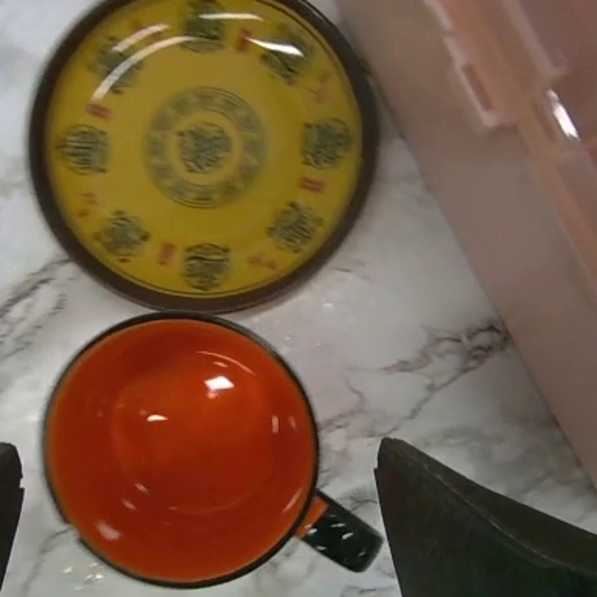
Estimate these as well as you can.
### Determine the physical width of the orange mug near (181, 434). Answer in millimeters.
My estimate is 83 millimeters.

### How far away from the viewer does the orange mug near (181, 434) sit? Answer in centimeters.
Around 27.4 centimeters.

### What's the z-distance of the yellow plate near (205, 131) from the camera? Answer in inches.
About 10.8 inches from the camera.

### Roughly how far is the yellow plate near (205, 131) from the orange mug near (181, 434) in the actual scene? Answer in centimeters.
Just about 13.7 centimeters.

